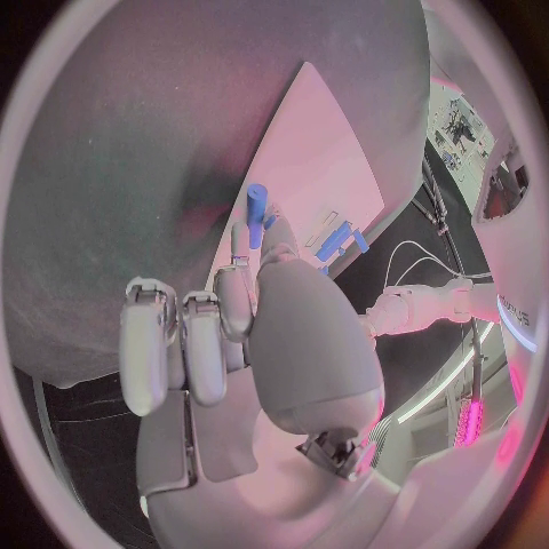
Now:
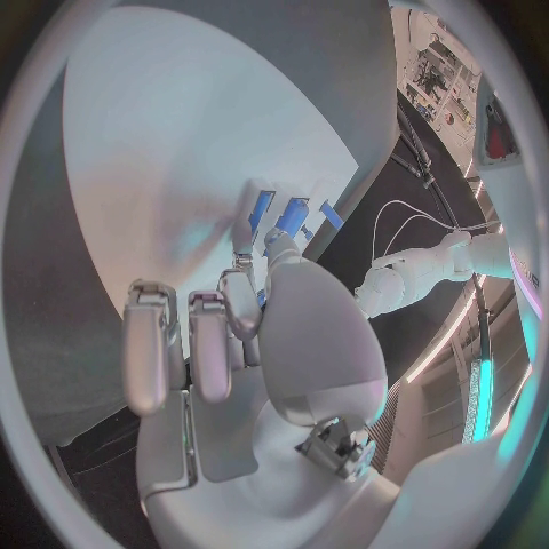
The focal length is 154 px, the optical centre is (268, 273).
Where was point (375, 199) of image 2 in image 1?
[394, 235]
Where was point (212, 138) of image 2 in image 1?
[324, 172]
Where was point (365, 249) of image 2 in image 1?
[379, 277]
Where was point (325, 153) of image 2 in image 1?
[368, 193]
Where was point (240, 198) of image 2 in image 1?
[320, 209]
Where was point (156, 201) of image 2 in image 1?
[288, 193]
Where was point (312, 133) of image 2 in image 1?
[365, 180]
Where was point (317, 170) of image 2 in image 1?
[360, 204]
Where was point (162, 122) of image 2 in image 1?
[313, 154]
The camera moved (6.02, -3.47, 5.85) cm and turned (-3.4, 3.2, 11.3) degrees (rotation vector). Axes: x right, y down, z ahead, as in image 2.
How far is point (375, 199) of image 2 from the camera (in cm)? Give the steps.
Match in image 1: (394, 235)
Lens distortion: too large to triangulate
Depth ≈ 55.6 cm
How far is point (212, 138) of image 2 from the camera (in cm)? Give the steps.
Match in image 1: (324, 172)
Lens distortion: too large to triangulate
Depth ≈ 6.8 cm
